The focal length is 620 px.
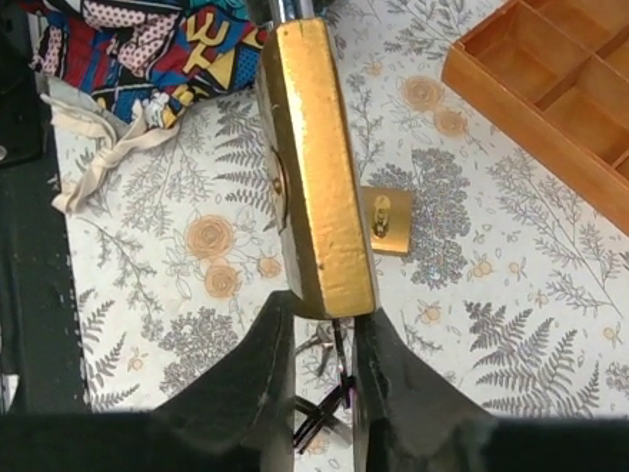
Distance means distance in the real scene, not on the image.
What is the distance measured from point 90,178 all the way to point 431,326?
1.018ft

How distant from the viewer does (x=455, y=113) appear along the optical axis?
566mm

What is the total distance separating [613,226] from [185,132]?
0.383 m

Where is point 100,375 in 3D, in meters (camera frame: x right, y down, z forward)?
(-0.162, 0.106, 0.472)

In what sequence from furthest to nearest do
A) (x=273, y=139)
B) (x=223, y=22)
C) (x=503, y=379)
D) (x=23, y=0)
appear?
(x=23, y=0), (x=223, y=22), (x=503, y=379), (x=273, y=139)

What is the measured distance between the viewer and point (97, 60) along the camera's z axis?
22.29 inches

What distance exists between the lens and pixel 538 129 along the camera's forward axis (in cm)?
51.7

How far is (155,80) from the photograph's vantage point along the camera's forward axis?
53.1 centimetres

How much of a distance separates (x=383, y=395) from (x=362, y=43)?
556 mm

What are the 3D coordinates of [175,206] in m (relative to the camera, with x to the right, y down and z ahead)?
(-0.118, -0.025, 0.531)

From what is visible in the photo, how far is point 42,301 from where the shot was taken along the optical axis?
0.496 metres

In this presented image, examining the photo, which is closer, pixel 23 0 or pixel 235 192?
pixel 235 192

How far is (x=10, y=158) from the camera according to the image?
54.4 centimetres

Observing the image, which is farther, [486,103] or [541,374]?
[486,103]

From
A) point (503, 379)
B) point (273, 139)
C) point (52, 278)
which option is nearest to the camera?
point (273, 139)

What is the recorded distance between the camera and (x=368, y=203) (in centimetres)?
51.4

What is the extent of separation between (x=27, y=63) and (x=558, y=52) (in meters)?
0.493

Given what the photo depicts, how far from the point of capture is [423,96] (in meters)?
0.574

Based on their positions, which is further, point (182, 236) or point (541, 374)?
point (182, 236)

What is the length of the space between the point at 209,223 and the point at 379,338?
425mm

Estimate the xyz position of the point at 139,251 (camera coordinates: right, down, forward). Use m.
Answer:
(-0.144, 0.012, 0.514)

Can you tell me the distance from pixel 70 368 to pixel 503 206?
374 millimetres

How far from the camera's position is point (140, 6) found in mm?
526
